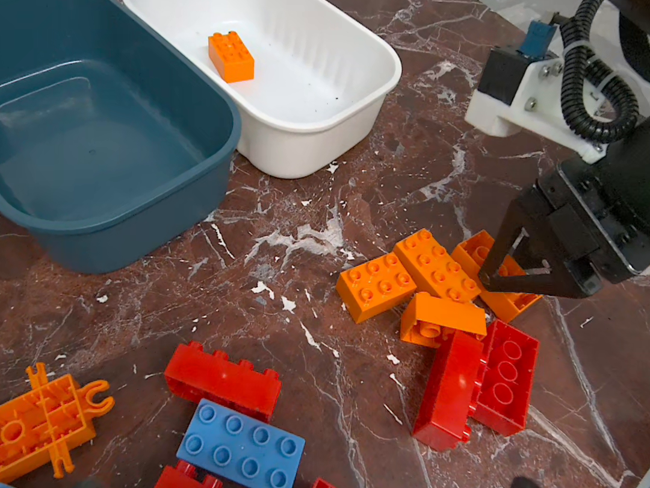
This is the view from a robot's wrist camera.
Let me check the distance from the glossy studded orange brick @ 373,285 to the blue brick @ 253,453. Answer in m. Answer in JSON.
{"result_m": 0.133}
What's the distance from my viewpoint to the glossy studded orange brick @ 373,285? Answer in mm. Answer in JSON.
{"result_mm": 289}
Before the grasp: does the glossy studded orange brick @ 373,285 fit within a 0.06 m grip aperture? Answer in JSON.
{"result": true}
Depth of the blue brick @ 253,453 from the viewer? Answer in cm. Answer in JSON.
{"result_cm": 22.1}
